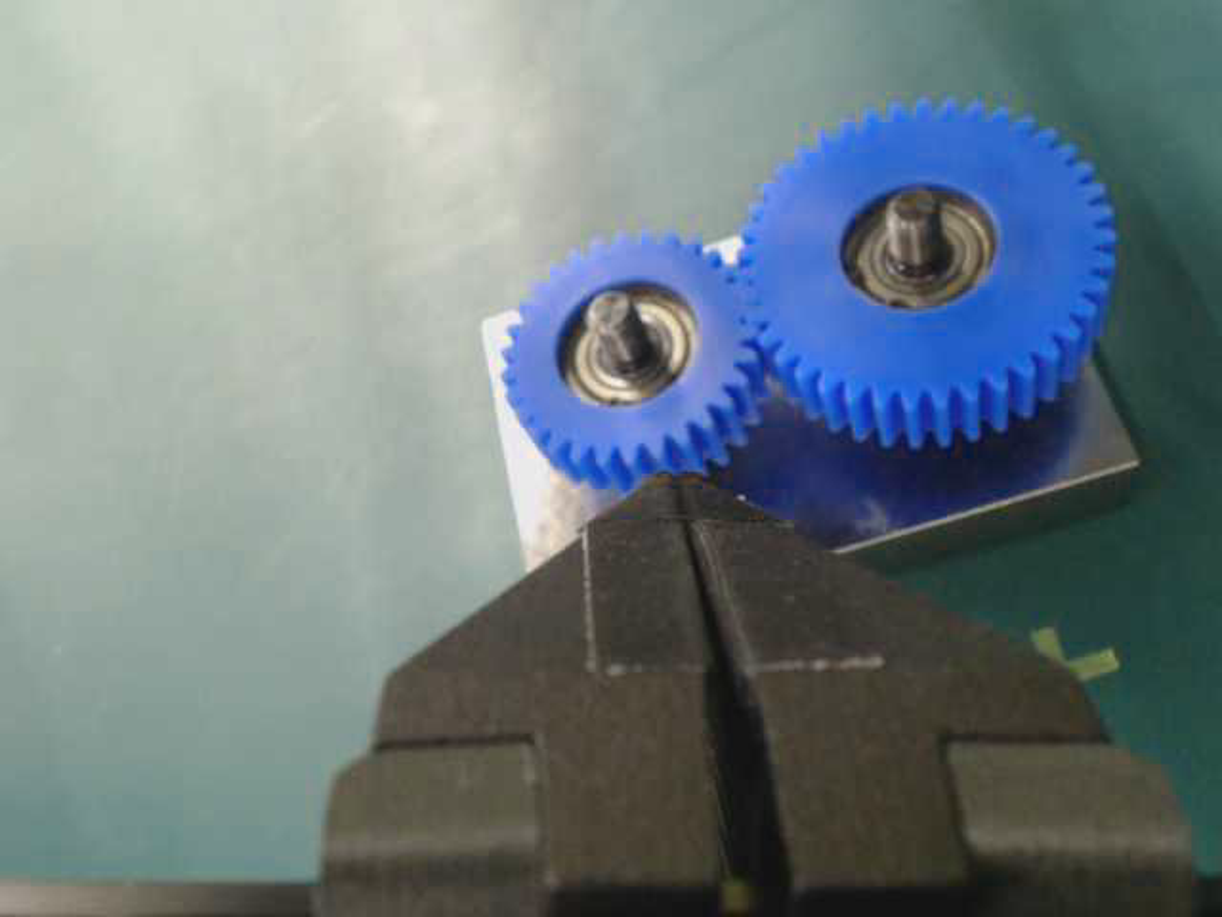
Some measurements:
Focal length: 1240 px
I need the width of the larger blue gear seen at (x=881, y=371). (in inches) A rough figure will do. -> 3 inches
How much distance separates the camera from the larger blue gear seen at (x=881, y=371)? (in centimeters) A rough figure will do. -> 26 centimeters
